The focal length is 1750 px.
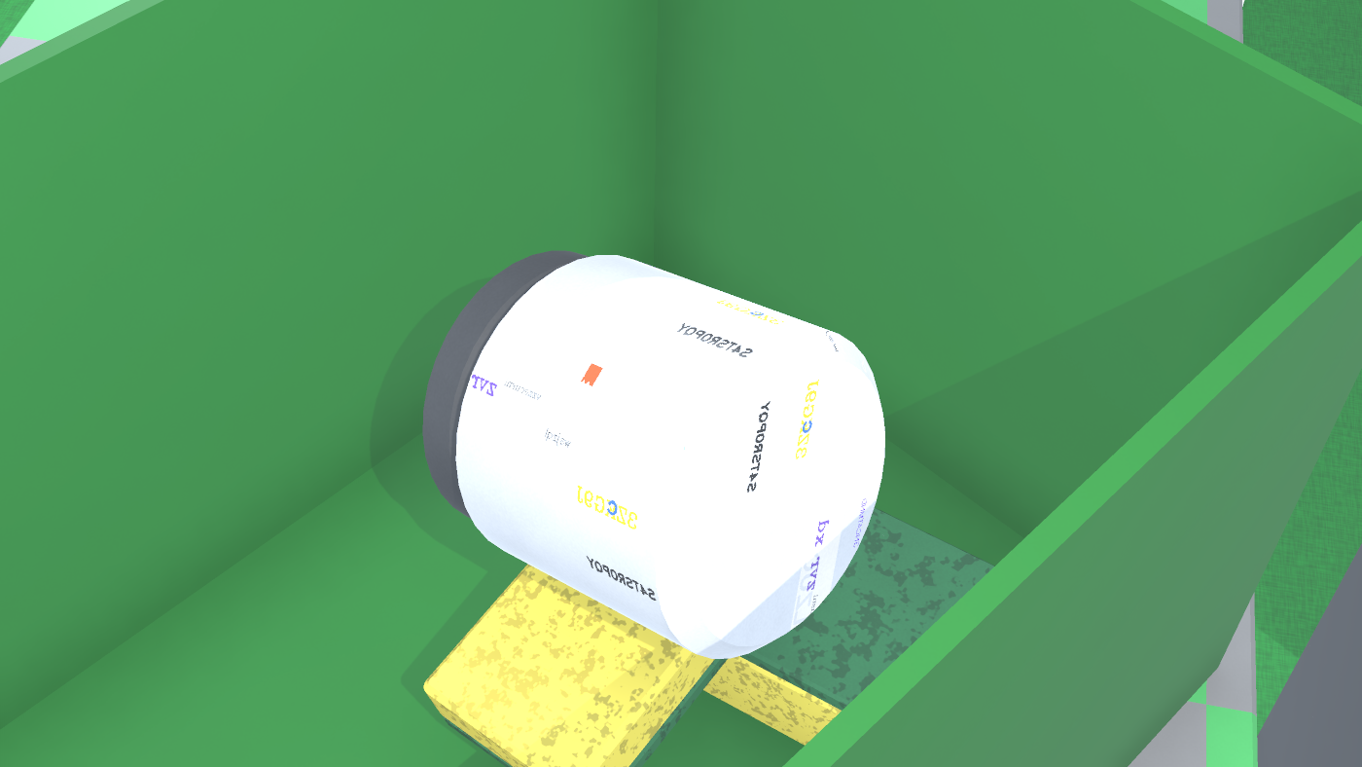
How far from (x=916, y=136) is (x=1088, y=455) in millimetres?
114

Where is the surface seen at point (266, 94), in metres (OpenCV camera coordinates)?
(-0.112, -0.078, 0.473)

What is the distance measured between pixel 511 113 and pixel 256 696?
0.659 ft

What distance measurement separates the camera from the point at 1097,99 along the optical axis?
0.46 metres

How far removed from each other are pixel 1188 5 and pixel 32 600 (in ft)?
1.84

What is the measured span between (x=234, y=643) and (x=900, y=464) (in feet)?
0.77

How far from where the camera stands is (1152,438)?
13.59 inches

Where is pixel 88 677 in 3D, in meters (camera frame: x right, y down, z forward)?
(-0.188, 0.093, 0.553)

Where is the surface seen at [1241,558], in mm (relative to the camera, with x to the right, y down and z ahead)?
(155, 48, 484)

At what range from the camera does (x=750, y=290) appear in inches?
25.01

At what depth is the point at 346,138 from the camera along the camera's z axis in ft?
1.66

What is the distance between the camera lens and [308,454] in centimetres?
57.8

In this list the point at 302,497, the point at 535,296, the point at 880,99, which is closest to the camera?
the point at 535,296

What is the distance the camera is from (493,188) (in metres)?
0.57

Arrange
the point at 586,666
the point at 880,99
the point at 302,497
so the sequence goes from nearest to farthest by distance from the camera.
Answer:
1. the point at 586,666
2. the point at 880,99
3. the point at 302,497

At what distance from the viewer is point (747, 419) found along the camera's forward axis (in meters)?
0.42

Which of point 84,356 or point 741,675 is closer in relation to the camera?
point 84,356

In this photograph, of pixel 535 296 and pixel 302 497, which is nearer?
pixel 535 296

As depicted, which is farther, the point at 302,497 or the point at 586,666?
the point at 302,497

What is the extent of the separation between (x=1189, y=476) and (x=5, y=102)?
285 mm

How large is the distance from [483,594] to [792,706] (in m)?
0.11

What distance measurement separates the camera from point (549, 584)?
512mm

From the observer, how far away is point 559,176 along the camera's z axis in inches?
23.44
